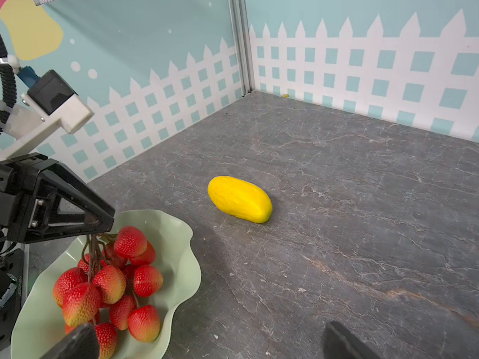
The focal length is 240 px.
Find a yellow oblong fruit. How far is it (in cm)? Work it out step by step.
Position in the image: (238, 197)
Edges: (207, 188), (271, 209)
Size in pixels = √((271 − 207)² + (209 − 188)²) = 67 px
Actual size ≈ 11.0 cm
Distance = focal length × actual size ÷ size in pixels = 240 × 11.0 ÷ 67 = 39.4 cm
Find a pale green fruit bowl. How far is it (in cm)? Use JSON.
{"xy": [40, 324], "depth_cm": 29.0}
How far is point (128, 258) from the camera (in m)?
0.297
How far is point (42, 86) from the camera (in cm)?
21.3
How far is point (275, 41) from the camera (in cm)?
66.1
